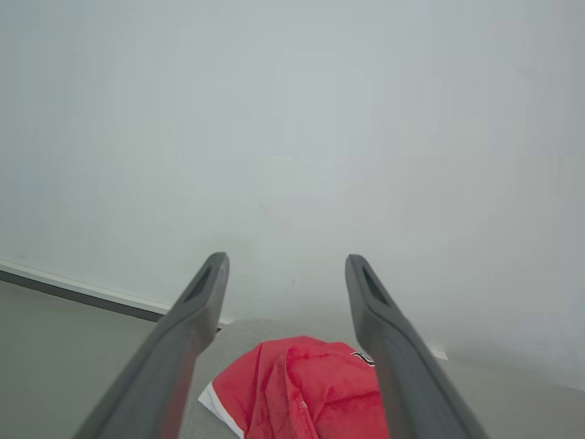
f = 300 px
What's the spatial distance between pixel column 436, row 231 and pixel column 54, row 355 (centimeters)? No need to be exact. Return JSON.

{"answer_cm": 93}

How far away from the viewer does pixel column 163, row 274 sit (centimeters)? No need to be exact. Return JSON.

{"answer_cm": 73}

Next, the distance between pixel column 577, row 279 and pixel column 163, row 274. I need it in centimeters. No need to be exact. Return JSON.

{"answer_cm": 95}

